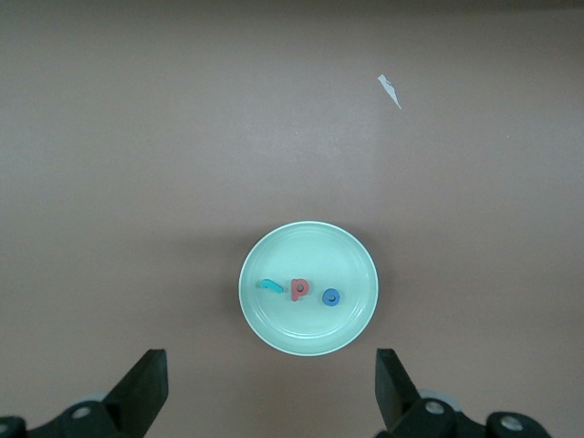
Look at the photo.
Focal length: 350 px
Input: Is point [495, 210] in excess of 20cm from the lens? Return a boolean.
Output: True
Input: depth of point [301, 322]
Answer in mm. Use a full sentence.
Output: The camera sees point [301, 322] at a depth of 524mm.
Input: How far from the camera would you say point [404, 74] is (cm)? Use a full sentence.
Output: Point [404, 74] lies at roughly 49.1cm from the camera.
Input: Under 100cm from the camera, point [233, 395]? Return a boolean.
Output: True
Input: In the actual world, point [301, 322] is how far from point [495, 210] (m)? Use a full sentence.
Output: The distance separating point [301, 322] and point [495, 210] is roughly 0.330m.
